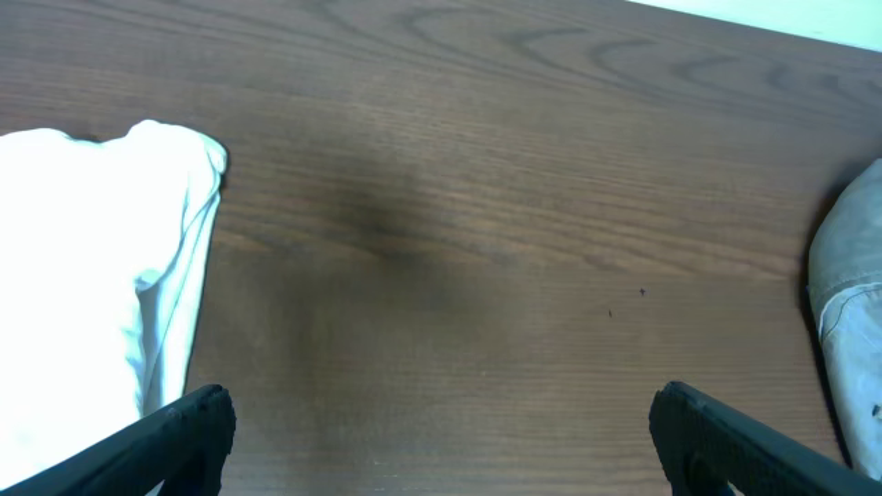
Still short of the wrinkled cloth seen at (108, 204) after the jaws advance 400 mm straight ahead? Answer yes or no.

no

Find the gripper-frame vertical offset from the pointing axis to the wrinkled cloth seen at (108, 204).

21 mm down

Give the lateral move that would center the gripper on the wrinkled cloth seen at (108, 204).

201 mm left

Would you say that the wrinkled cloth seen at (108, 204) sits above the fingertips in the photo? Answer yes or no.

yes

